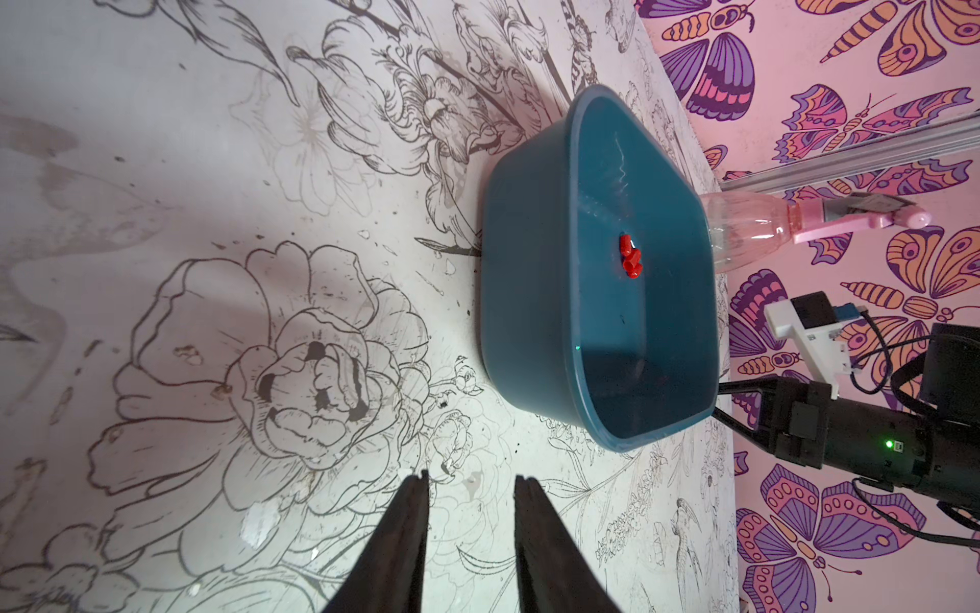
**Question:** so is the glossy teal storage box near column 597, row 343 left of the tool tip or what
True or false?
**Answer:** False

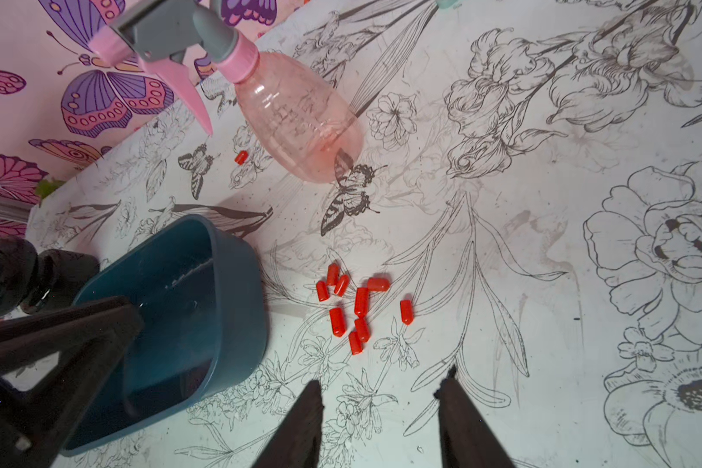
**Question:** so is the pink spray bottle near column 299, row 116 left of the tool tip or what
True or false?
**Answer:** True

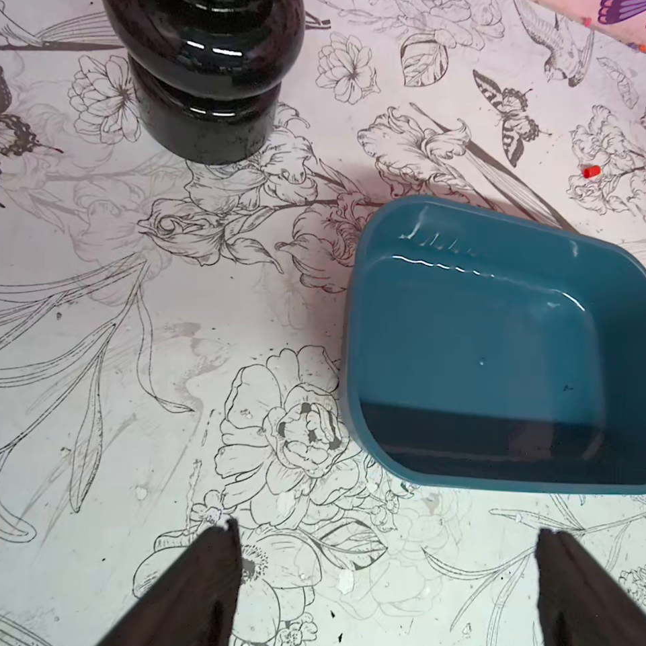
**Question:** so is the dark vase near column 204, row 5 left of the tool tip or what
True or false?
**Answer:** True

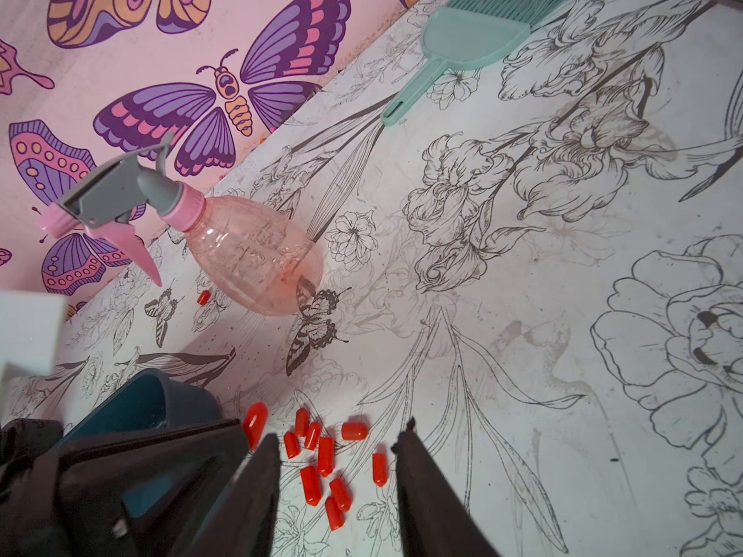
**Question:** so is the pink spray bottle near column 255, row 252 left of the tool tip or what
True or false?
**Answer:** True

